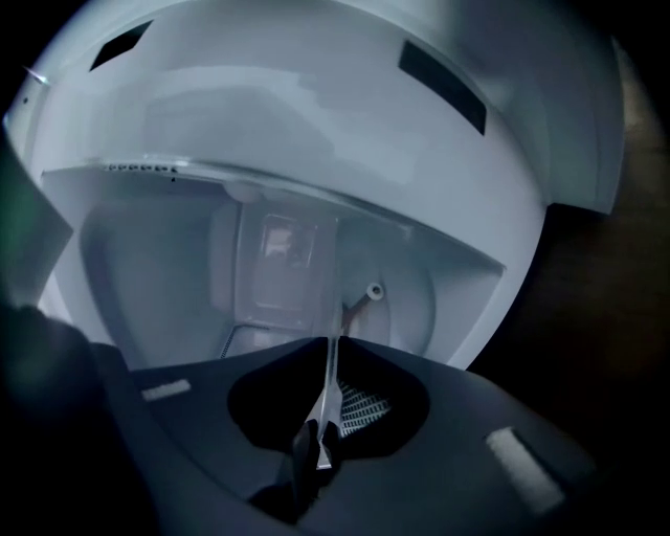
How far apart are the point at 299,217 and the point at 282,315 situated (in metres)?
0.22

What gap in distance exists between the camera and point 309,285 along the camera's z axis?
0.32 meters

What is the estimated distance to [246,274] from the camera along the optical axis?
0.943ft

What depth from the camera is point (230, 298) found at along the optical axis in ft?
0.94

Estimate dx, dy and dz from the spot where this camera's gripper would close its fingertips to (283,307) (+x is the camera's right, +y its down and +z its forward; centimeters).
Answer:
(-10.8, 4.2, 22.1)

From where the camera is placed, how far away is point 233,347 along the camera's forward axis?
0.866ft

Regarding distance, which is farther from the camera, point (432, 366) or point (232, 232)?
point (232, 232)

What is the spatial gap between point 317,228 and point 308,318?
7.97 inches

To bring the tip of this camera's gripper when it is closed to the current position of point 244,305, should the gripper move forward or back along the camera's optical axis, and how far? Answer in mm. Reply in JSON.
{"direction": "forward", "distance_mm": 203}

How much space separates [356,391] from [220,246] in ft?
0.88

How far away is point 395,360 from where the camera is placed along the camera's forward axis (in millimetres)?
65

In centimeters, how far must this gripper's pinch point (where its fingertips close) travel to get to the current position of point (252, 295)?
26.2

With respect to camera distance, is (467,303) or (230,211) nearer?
(467,303)

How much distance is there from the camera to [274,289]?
0.31 metres

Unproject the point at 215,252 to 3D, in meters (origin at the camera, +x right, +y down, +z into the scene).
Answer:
(-0.195, -0.017, 0.219)

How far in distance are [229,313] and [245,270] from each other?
0.10m

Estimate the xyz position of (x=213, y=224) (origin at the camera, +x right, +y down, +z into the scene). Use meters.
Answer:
(-0.184, -0.059, 0.199)

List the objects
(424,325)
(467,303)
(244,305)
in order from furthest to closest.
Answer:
(244,305) > (424,325) > (467,303)

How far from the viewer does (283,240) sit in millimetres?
273

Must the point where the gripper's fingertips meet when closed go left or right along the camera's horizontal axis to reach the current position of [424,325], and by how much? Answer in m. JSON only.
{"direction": "right", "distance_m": 0.056}

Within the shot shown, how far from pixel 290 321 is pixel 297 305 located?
0.05 m

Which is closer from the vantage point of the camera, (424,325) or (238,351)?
(424,325)

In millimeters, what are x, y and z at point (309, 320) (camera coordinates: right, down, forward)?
(-62, 131, 348)

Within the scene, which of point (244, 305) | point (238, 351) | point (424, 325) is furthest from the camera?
point (244, 305)

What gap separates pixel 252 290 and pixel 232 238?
0.384ft

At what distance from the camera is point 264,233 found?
0.26 m

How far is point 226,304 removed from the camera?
0.903ft
